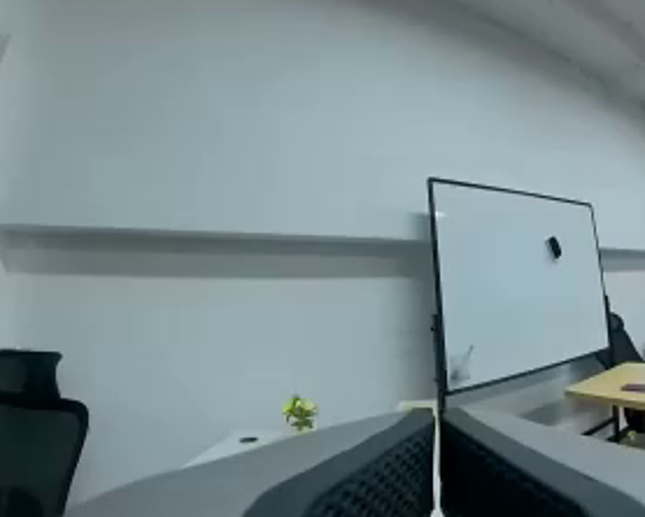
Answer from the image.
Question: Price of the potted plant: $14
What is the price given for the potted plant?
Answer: It is $14.

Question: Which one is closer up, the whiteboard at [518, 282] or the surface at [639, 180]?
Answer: the whiteboard at [518, 282]

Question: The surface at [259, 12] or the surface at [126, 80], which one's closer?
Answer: the surface at [126, 80]

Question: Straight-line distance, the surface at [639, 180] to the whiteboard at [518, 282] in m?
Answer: 2.16 metres

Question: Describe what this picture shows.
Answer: A tilted view of an office-like room with pale walls, a black-framed whiteboard, a dark chair at the left, a small yellow-green plant and a light wooden table at the right, with dark textured gripper fingers at the bottom.

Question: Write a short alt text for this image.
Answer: Gripper's view of a pale-walled room with furniture and a whiteboard.

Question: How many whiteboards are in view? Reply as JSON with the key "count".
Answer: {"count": 1}

